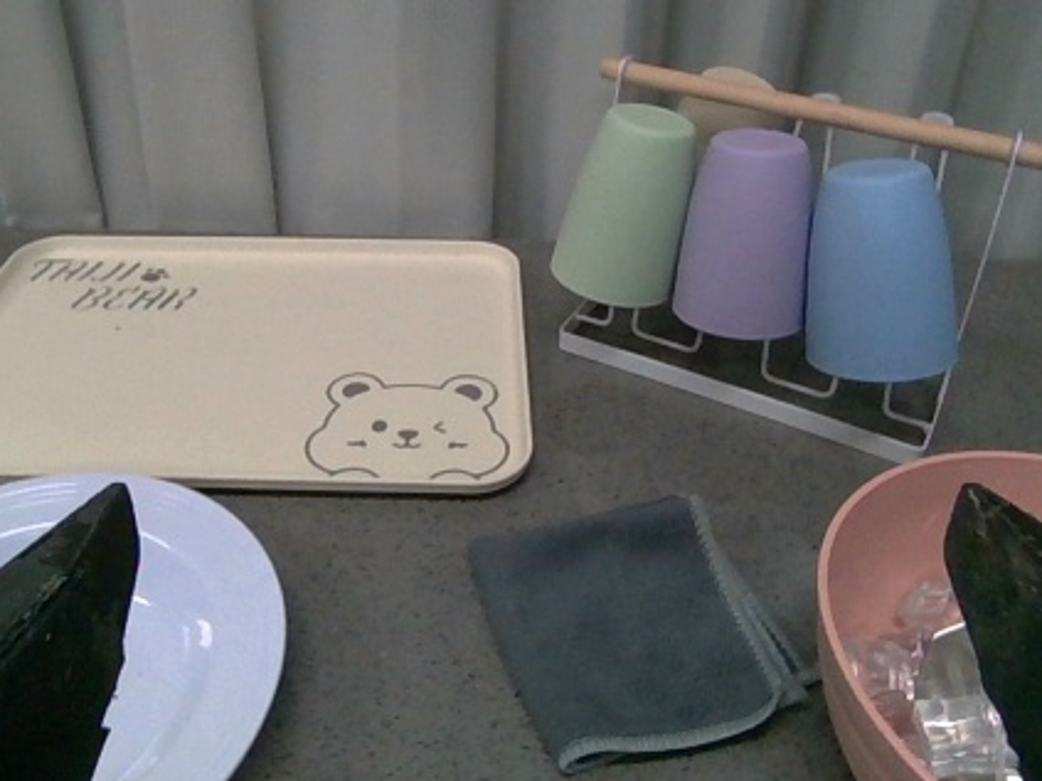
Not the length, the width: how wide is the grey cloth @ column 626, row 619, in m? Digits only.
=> 0.124
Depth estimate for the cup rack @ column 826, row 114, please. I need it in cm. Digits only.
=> 56.1
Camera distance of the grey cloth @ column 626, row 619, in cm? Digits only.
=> 45.4
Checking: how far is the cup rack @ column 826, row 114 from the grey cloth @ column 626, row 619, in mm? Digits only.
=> 306
